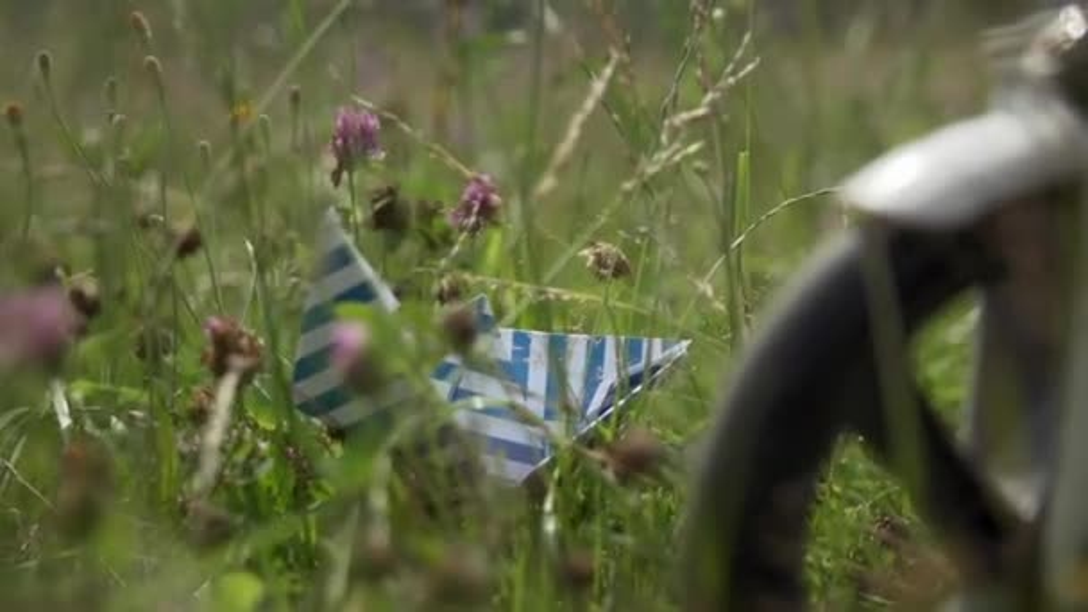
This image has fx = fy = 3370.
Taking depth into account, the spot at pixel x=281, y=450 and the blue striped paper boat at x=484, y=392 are 4 inches apart.
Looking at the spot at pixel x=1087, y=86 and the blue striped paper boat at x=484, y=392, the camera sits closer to the spot at pixel x=1087, y=86.
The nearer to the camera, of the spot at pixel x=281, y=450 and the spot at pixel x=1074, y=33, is the spot at pixel x=1074, y=33.
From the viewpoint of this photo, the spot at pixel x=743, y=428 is 39 inches away.
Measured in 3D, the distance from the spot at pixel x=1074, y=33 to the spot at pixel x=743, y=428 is 7 inches.
